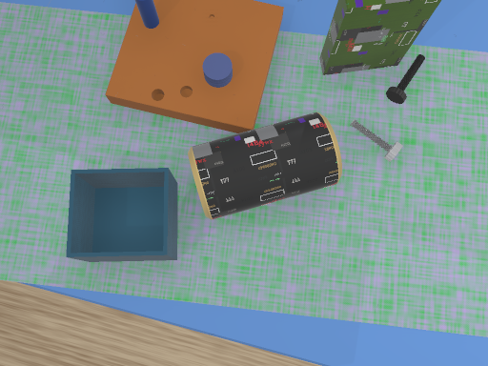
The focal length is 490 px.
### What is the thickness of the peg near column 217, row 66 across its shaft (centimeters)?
2.7

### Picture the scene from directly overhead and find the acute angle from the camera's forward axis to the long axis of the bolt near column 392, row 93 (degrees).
35

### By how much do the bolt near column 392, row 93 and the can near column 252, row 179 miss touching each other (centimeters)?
7.8

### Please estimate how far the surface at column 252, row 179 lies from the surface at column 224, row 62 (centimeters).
12.0

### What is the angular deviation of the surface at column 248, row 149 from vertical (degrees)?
73

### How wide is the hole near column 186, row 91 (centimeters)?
1.2

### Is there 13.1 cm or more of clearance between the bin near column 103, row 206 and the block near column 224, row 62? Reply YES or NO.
NO.

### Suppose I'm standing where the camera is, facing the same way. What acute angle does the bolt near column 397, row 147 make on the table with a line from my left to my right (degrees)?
38

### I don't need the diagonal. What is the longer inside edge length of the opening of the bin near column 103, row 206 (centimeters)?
7.3

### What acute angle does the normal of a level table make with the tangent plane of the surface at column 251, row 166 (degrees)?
81

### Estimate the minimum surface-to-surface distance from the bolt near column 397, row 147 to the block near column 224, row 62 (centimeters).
8.8

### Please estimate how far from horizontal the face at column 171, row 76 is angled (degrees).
0

